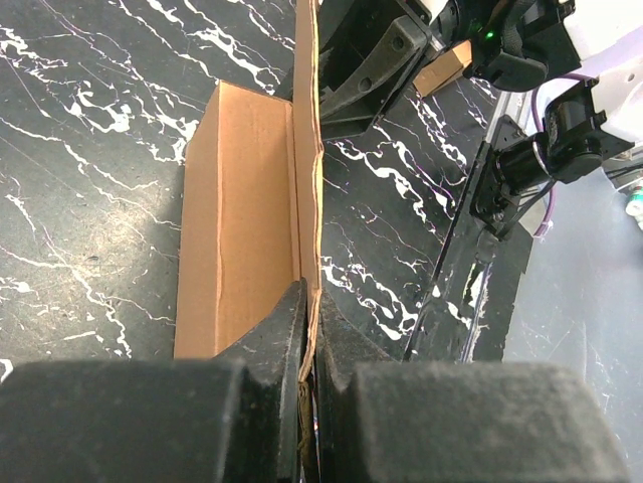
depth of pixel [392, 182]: 17 in.
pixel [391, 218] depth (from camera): 16 in.
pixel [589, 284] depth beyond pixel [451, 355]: 7 in.
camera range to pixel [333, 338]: 4 in.
